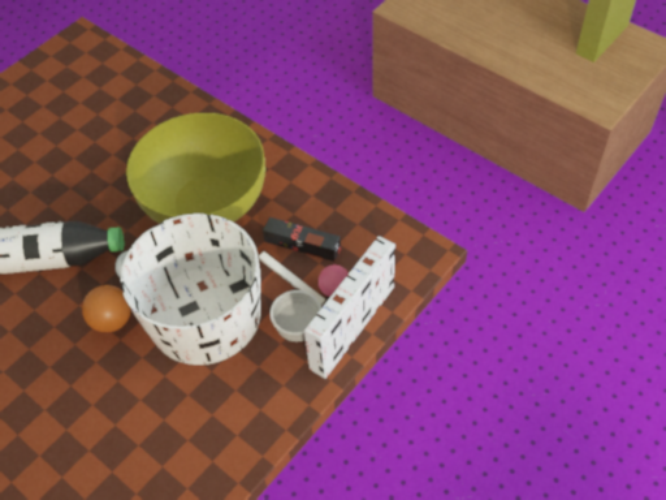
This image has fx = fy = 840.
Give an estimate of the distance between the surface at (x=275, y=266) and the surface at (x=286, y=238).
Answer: ~0.038 m
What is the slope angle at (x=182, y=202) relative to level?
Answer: ~1 degree
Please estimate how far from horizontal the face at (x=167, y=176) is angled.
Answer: ~40 degrees
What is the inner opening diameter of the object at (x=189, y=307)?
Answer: ~0.152 m
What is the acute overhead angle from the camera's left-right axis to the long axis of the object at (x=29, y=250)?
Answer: ~5 degrees
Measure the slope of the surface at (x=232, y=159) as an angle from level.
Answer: ~44 degrees
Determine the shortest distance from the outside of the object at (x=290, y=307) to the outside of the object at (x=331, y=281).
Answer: ~0.015 m
